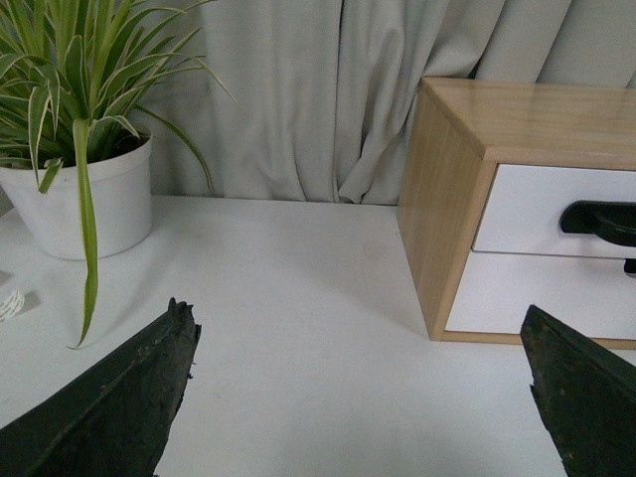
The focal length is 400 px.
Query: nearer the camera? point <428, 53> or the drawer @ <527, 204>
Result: drawer @ <527, 204>
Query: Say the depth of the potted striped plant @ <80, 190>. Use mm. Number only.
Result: 362
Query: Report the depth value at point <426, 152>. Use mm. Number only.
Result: 475
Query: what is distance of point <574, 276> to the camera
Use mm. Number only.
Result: 364
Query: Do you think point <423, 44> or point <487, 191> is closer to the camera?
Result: point <487, 191>
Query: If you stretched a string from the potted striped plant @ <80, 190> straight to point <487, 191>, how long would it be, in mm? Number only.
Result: 357
